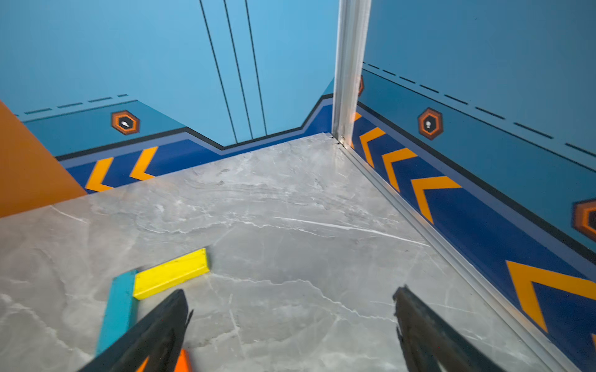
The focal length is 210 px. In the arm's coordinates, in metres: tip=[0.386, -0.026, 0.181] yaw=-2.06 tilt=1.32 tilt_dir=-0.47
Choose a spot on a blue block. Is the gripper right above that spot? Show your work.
Blue block: at (119, 318)
Going straight down, the gripper lands: below the image
Error right in the image ≈ -0.214 m
Error up in the image ≈ 0.047 m
Image right, in the arm's axes = (cos(yaw), sin(yaw)) = (cos(-2.06), sin(-2.06)) = (-0.470, -0.883)
Image up, in the arm's axes = (-sin(yaw), cos(yaw)) = (0.883, -0.470)
Move = error right × image right + error up × image up = -0.214 × (-0.470, -0.883) + 0.047 × (0.883, -0.470) = (0.142, 0.167) m
New position = tip + move = (0.386, -0.026) + (0.142, 0.167) = (0.528, 0.141) m
Distance to move = √(0.142² + 0.167²) = 0.219 m
Lined up (within 0.02 m)? 0.219 ≥ 0.02, so no
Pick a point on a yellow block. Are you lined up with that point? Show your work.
Yellow block: at (172, 273)
Going straight down, the gripper lands: below the image
Error right in the image ≈ -0.171 m
Error up in the image ≈ 0.097 m
Image right, in the arm's axes = (cos(yaw), sin(yaw)) = (cos(-2.06), sin(-2.06)) = (-0.470, -0.883)
Image up, in the arm's axes = (-sin(yaw), cos(yaw)) = (0.883, -0.470)
Move = error right × image right + error up × image up = -0.171 × (-0.470, -0.883) + 0.097 × (0.883, -0.470) = (0.166, 0.105) m
New position = tip + move = (0.386, -0.026) + (0.166, 0.105) = (0.552, 0.079) m
Distance to move = √(0.166² + 0.105²) = 0.196 m
Lined up (within 0.02 m)? 0.196 ≥ 0.02, so no
